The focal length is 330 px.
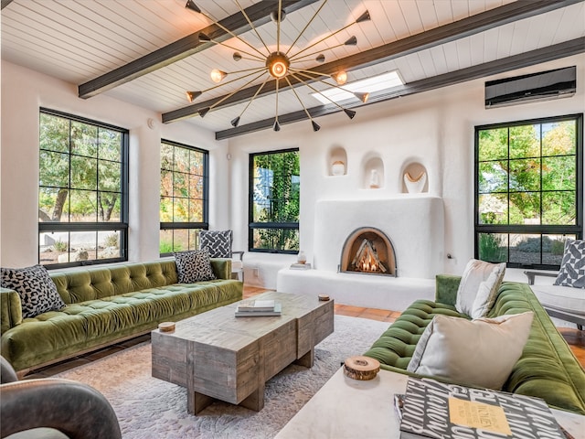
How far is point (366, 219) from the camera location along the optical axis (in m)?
4.80

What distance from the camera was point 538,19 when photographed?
2887 millimetres

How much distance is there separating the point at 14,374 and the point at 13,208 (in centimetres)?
290

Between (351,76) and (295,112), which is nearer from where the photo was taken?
(351,76)

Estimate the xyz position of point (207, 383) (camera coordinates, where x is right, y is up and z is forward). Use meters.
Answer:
(-0.48, -0.94, 1.87)

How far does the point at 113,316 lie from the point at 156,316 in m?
0.42

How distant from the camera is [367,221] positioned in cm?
479

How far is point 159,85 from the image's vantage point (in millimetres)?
3980

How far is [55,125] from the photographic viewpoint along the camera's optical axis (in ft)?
12.7

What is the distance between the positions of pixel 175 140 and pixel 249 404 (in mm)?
4405

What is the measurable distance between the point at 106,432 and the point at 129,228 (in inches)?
166

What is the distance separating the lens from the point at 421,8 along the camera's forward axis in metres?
2.61

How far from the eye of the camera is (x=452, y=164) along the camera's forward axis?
438cm

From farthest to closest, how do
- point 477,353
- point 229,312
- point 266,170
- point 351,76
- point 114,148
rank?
point 266,170 > point 114,148 > point 351,76 > point 229,312 > point 477,353

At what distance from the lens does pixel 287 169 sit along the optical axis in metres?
5.89

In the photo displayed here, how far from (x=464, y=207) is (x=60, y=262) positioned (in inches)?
201

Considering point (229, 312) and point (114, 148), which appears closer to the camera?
point (229, 312)

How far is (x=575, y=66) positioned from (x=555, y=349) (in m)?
3.84

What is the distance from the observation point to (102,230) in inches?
173

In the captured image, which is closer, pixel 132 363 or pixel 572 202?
pixel 132 363

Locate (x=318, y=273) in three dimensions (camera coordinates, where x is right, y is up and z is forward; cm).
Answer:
(39, -81, 496)

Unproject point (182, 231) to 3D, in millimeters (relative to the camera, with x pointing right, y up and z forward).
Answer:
(-1863, -209, 5543)

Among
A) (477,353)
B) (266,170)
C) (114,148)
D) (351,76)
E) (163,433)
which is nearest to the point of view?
(477,353)
